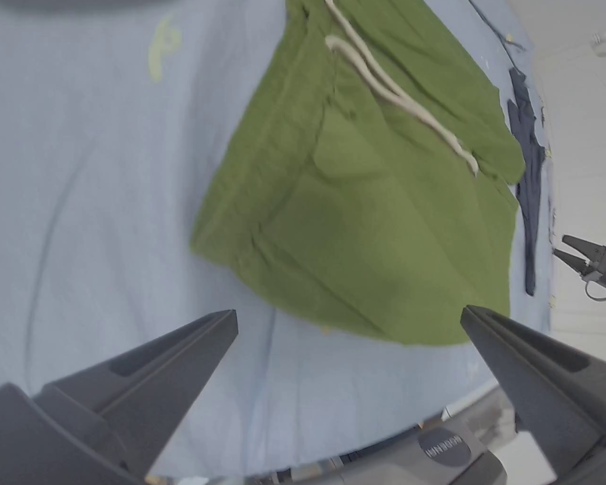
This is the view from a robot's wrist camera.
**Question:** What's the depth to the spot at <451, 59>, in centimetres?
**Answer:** 18.5

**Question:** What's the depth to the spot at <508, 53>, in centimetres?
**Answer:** 47.6

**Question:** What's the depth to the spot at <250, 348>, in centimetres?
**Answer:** 15.5

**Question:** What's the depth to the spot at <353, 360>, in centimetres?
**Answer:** 19.7

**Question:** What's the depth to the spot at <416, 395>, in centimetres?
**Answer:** 24.5

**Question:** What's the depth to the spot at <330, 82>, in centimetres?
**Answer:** 14.0

